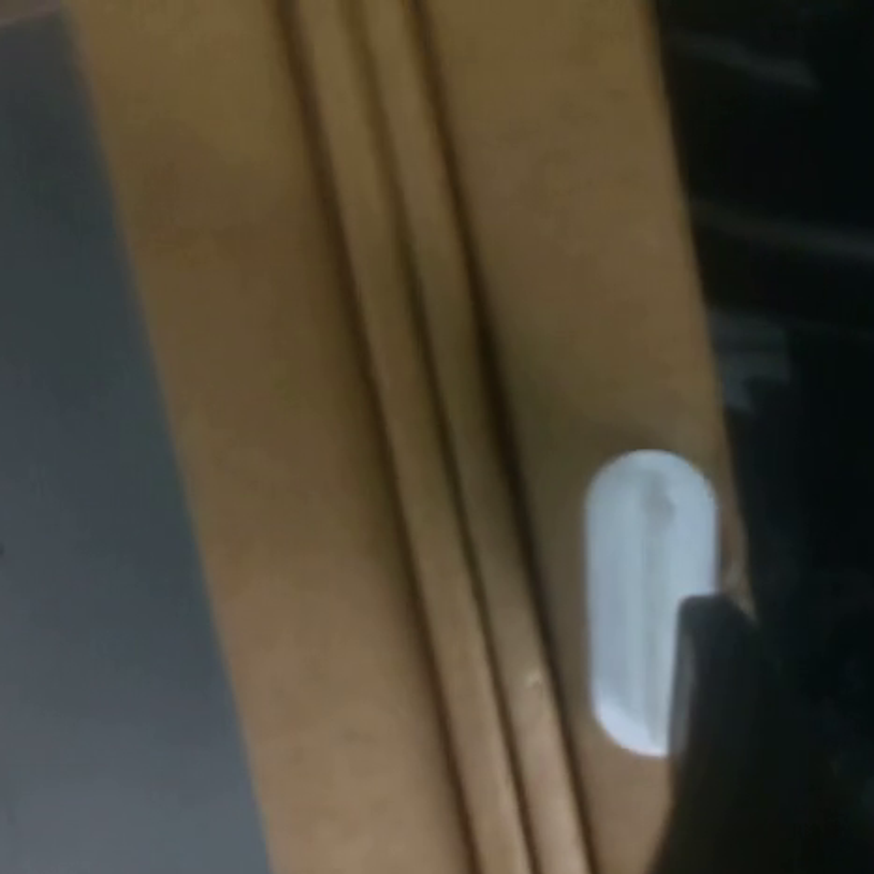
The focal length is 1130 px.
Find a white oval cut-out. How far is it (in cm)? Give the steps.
Location: (646, 599)
Endpoints: (651, 450), (651, 757)
Span in pixels = 757 - 450 = 307 px
Actual span ≈ 4.1 cm
Distance from the camera = focal length * actual span / span in pixels = 1130 * 4.1 / 307 = 15.1 cm
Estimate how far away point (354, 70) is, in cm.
14.1
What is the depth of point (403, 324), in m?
0.144
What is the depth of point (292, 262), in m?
0.143
